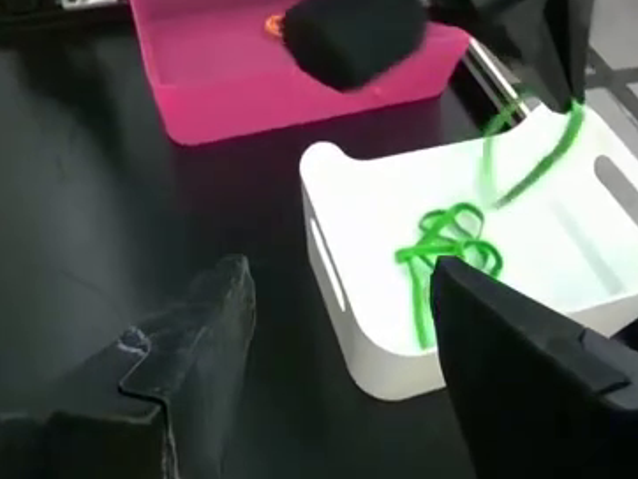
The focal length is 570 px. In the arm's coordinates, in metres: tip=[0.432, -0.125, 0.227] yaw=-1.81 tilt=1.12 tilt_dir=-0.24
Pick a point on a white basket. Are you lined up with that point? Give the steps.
White basket: pixel (594, 261)
Spot straight below the gripper: below the image
Gap right in the image ≈ 0.180 m
Gap up in the image ≈ 0.153 m
Image right, in the arm's axes = (cos(yaw), sin(yaw)) = (cos(-1.81), sin(-1.81)) = (-0.237, -0.972)
Image up, in the arm's axes = (-sin(yaw), cos(yaw)) = (0.972, -0.237)
Move = gap right × image right + gap up × image up = 0.180 × (-0.237, -0.972) + 0.153 × (0.972, -0.237) = (0.106, -0.211) m
Goal = tip + move = (0.432, -0.125) + (0.106, -0.211) = (0.538, -0.336) m
Distance to move = √(0.106² + (-0.211)²) = 0.236 m
Lined up (within 0.02 m)? 0.236 ≥ 0.02, so no
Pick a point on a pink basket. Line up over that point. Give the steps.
Pink basket: pixel (231, 87)
Spot straight below the gripper: below the image
Gap right in the image ≈ -0.056 m
Gap up in the image ≈ 0.266 m
Image right, in the arm's axes = (cos(yaw), sin(yaw)) = (cos(-1.81), sin(-1.81)) = (-0.237, -0.972)
Image up, in the arm's axes = (-sin(yaw), cos(yaw)) = (0.972, -0.237)
Move = gap right × image right + gap up × image up = -0.056 × (-0.237, -0.972) + 0.266 × (0.972, -0.237) = (0.272, -0.009) m
Goal = tip + move = (0.432, -0.125) + (0.272, -0.009) = (0.704, -0.134) m
Distance to move = √(0.272² + (-0.009)²) = 0.272 m
Lined up before the move (within 0.02 m)? 0.272 ≥ 0.02, so no
